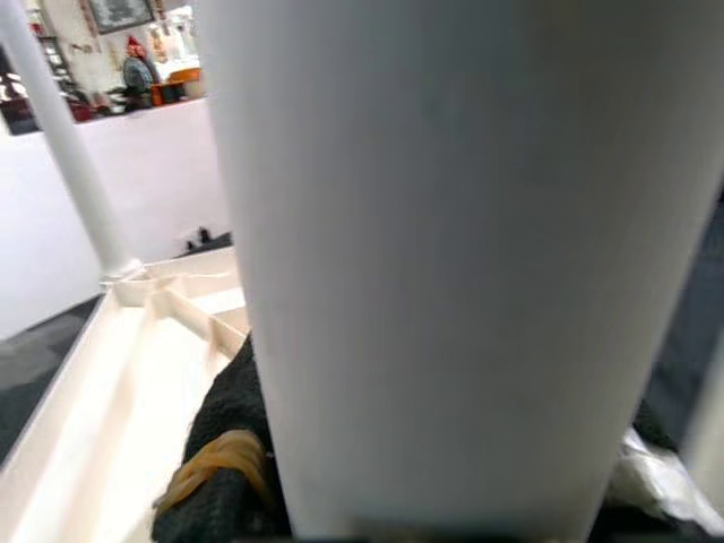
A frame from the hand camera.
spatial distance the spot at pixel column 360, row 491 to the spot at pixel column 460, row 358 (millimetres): 26
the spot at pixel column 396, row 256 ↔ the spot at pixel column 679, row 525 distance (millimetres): 56
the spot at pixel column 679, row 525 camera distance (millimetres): 62
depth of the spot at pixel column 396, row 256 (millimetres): 47
